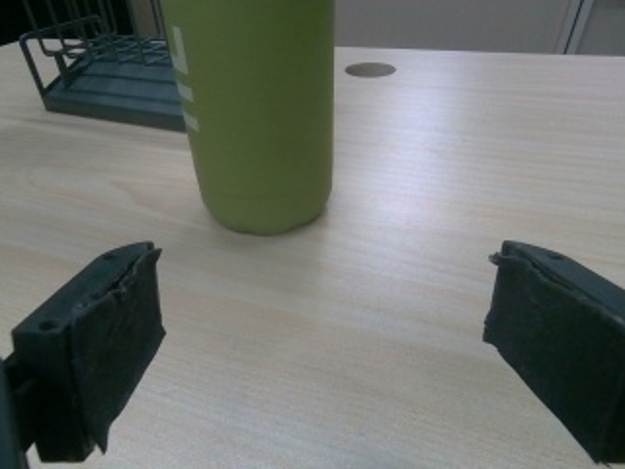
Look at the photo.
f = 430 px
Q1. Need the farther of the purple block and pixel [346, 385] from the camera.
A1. not in the image

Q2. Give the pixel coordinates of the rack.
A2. [106, 75]

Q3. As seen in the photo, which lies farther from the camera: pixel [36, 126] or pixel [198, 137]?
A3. pixel [36, 126]

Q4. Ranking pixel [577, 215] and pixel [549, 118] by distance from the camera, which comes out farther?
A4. pixel [549, 118]

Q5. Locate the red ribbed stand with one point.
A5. no red ribbed stand in view

